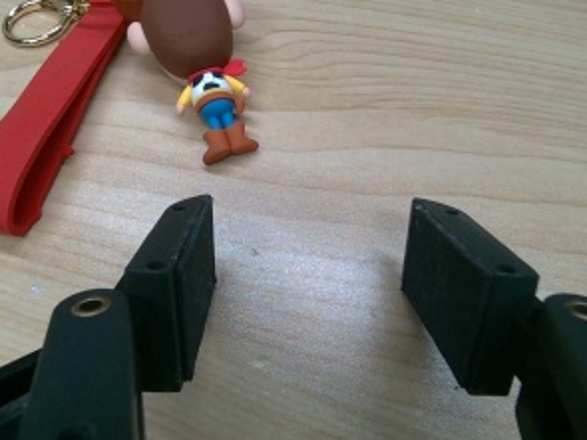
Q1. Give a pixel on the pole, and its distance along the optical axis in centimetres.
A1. Pole not found.

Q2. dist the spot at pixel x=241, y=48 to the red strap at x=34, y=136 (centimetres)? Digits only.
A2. 7.4

